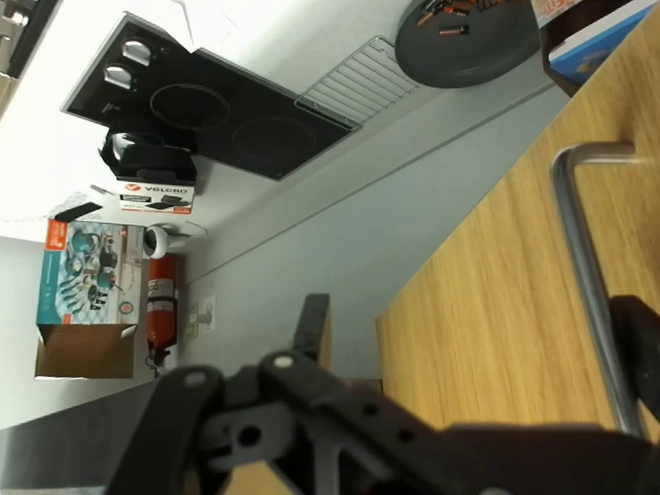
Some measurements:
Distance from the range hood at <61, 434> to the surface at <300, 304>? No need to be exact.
0.73 m
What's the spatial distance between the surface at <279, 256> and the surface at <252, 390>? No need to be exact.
1.22 m
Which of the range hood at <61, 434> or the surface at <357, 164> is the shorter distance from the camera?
the range hood at <61, 434>
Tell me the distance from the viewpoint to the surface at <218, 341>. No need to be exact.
1.49 m
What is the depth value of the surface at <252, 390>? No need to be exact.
0.11 m
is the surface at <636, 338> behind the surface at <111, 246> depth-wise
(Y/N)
N
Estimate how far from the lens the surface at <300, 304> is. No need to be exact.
1.25 m
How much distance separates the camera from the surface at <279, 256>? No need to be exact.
1.33 m
